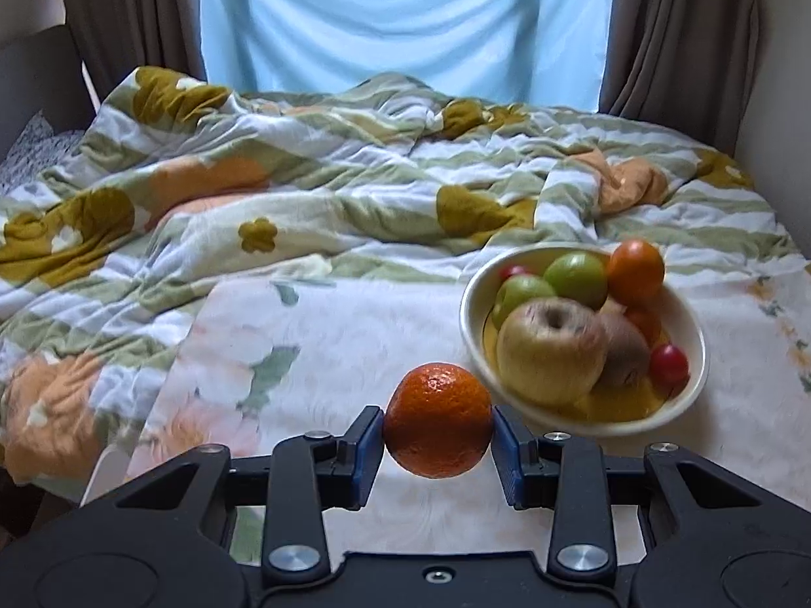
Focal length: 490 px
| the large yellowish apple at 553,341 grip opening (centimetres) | 7 |
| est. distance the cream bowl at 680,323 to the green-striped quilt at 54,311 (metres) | 0.87 |
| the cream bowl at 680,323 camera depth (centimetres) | 37 |
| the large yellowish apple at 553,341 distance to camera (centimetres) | 28 |
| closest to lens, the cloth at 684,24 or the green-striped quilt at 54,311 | green-striped quilt |
